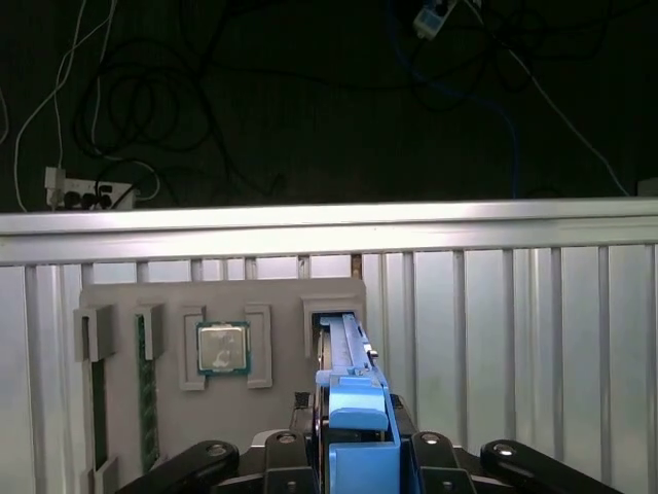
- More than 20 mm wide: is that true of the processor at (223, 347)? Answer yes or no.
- yes
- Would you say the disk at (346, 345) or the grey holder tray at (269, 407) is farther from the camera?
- the grey holder tray
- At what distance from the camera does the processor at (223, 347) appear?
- 284 mm
